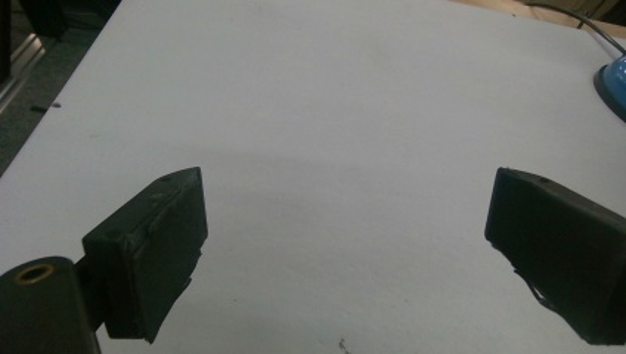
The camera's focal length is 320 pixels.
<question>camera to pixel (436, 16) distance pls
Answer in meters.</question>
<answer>It's 0.352 meters away.</answer>
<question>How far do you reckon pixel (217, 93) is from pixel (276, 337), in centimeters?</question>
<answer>My estimate is 15.4 centimeters.</answer>
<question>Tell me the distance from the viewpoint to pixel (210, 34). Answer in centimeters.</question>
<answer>25.0 centimeters from the camera.</answer>
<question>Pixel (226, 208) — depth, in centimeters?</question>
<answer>Roughly 16.3 centimeters from the viewpoint.</answer>
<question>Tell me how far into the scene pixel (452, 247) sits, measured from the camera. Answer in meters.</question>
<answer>Somewhere near 0.179 meters.</answer>
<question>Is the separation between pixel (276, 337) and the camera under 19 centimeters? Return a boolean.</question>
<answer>true</answer>
